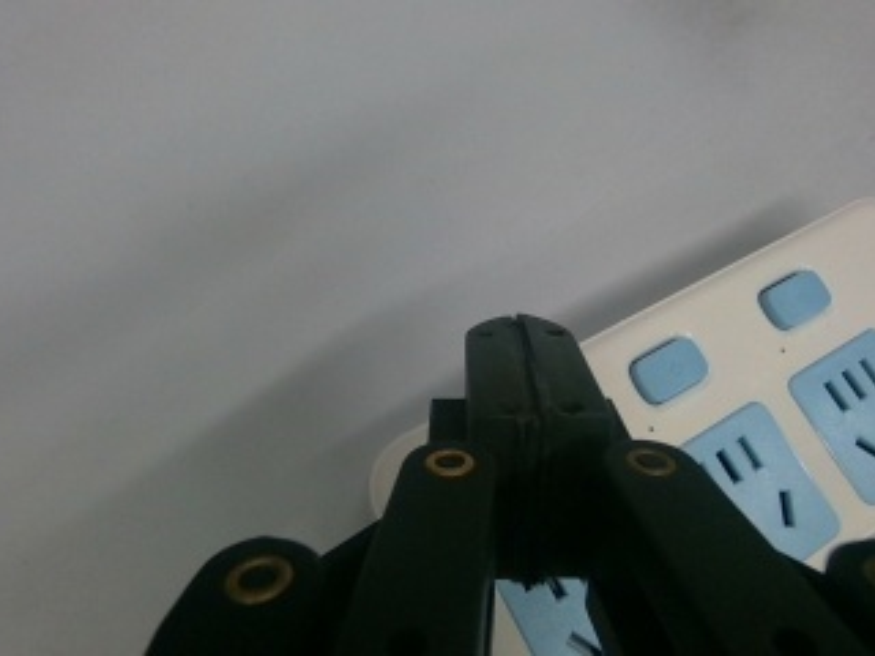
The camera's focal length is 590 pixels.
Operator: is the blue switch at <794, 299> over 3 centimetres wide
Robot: no
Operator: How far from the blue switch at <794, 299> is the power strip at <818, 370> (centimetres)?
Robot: approximately 1.9 centimetres
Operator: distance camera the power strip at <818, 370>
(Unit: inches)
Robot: approximately 5.7 inches
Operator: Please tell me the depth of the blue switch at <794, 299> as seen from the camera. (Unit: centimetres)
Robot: approximately 14.9 centimetres
